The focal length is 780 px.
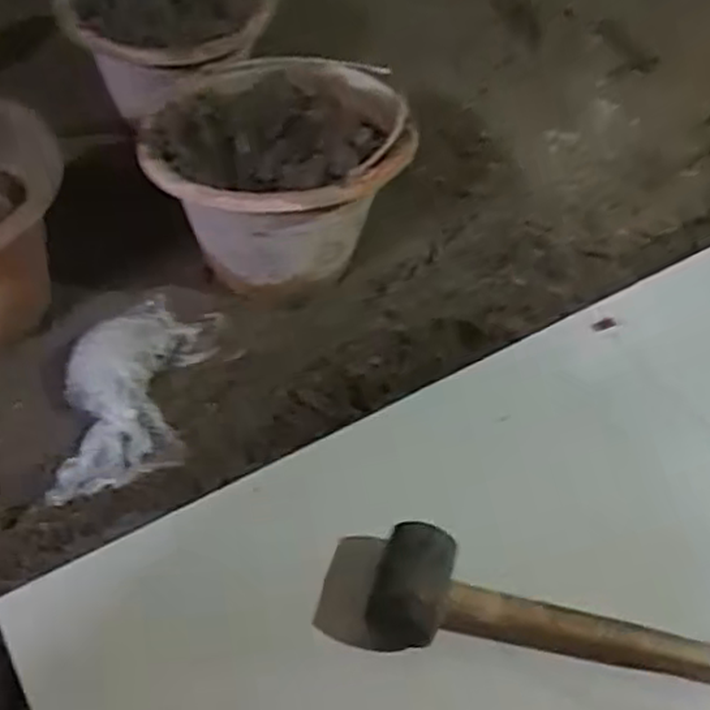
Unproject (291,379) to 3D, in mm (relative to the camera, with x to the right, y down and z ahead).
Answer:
(-63, 25, 760)

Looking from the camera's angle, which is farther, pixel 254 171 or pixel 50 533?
pixel 254 171

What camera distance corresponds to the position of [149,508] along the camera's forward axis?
640 mm

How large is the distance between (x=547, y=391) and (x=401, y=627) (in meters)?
0.28

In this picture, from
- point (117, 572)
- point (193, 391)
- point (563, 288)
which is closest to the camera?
point (117, 572)

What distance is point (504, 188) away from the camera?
3.112 ft

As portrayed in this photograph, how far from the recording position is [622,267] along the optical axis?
0.83 m

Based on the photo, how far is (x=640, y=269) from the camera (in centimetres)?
83.7

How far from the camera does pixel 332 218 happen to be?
736 mm

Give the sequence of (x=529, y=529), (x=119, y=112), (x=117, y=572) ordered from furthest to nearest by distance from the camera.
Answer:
1. (x=119, y=112)
2. (x=529, y=529)
3. (x=117, y=572)

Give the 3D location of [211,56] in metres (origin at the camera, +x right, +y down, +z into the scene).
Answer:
(-0.163, -0.334, 0.894)

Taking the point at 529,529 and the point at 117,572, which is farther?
the point at 529,529

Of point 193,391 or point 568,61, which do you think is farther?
point 568,61

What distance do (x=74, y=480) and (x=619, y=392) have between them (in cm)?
49.4

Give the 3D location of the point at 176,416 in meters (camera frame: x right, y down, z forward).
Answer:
(-0.168, 0.058, 0.719)

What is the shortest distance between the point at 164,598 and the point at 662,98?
3.096 ft

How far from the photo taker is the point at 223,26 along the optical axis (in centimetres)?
87.3

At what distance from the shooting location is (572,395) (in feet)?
2.37

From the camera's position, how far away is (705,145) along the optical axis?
39.20 inches

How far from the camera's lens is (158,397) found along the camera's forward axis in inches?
28.96

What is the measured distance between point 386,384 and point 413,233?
23.9cm

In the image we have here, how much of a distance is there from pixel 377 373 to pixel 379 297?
111 mm

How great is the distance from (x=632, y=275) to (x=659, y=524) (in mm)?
284
